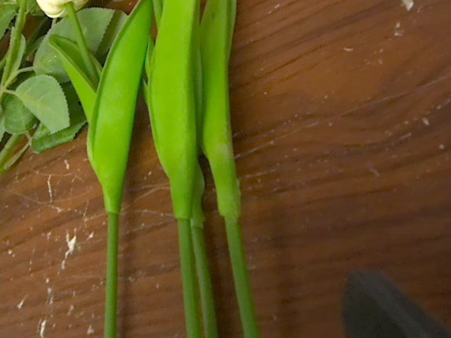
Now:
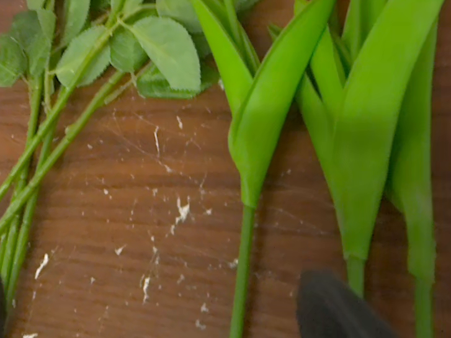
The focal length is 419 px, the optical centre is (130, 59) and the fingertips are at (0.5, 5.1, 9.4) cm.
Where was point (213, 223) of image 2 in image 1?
[94, 245]
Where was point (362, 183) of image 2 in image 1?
[176, 146]
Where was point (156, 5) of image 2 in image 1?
[34, 67]
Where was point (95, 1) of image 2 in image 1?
out of view
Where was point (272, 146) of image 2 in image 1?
[125, 151]
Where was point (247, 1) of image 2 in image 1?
[101, 40]
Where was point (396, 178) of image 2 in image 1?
[204, 135]
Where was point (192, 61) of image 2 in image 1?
[61, 103]
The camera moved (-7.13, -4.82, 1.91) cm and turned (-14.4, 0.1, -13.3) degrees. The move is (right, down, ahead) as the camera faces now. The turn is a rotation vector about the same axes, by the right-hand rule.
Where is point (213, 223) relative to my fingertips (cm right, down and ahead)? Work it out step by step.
Same point in image 1: (94, 245)
Lens distortion: small
Corrected for the turn = (94, 245) rotated by (14.4, -0.1, 13.3) degrees = (69, 118)
Disparity in x = 69 − 213 = -144 px
Pixels from centre = 69 − 130 = -61 px
Depth = (focal length × move right − pixels from centre × move ahead) ÷ disparity = (419 × (-7.13) − (-61) × 1.91) ÷ (-144) = (-2987.47 − (-116.51)) ÷ (-144) = -2870.96 ÷ (-144) = 19.9 cm
Right of the camera ≈ 3.9 cm
Down from the camera ≈ 7.3 cm
Offset = (right, down, depth) − fingertips = (3.9, 7.3, 19.9) − (0.5, 5.1, 9.4) = (3.4, 2.2, 10.5) cm
Is that point where the fingertips would close? no
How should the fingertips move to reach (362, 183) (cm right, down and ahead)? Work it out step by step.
Same point in image 1: (176, 146)
Lens distortion: small
Corrected for the turn = (176, 146) rotated by (14.4, -0.1, 13.3) degrees = (166, 48)
Disparity in x = 166 − 362 = -196 px
Pixels from centre = 166 − 130 = 36 px
Depth = (focal length × move right − pixels from centre × move ahead) ÷ disparity = (419 × (-7.13) − 36 × 1.91) ÷ (-196) = (-2987.47 − 68.76) ÷ (-196) = -3056.23 ÷ (-196) = 15.6 cm
Right of the camera ≈ 8.6 cm
Down from the camera ≈ 4.3 cm
Offset = (right, down, depth) − fingertips = (8.6, 4.3, 15.6) − (0.5, 5.1, 9.4) = (8.1, -0.8, 6.2) cm
Is that point where the fingertips would close? no
